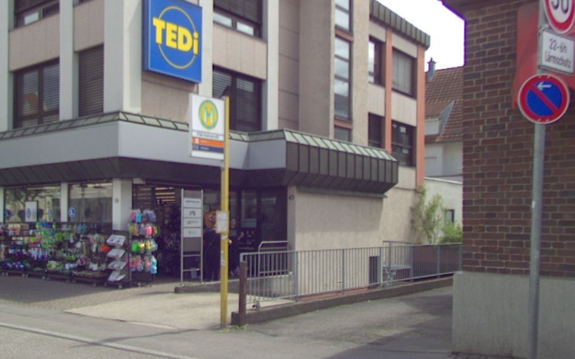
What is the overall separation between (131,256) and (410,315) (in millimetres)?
6604

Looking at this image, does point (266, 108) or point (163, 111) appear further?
point (266, 108)

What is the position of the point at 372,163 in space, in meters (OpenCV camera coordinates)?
(2.70, -0.50, 20.58)

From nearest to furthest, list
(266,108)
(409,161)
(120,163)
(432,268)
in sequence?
1. (120,163)
2. (432,268)
3. (266,108)
4. (409,161)

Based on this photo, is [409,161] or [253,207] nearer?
[253,207]

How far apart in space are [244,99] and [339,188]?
4115mm

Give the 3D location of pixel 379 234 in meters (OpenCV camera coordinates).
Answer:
(3.07, 1.84, 21.53)

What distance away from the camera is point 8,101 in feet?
58.1

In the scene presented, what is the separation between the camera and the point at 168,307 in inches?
452

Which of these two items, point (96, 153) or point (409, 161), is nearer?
point (96, 153)

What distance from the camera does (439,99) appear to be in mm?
45145

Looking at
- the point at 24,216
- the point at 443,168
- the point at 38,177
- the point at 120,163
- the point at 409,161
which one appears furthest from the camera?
the point at 443,168

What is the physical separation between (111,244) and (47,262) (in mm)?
3068

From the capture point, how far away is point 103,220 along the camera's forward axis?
15.8 meters

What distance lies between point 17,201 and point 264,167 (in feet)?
25.1

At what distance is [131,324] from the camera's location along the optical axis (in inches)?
385

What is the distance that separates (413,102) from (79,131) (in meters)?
18.6

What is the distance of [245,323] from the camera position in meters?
9.38

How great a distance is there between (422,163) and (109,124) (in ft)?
63.5

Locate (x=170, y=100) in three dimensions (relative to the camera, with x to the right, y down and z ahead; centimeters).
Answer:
(-308, -203, 1608)

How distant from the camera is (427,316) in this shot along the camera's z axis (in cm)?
1104

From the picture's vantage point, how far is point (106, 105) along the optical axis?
49.1 feet

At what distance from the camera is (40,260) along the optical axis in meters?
15.6
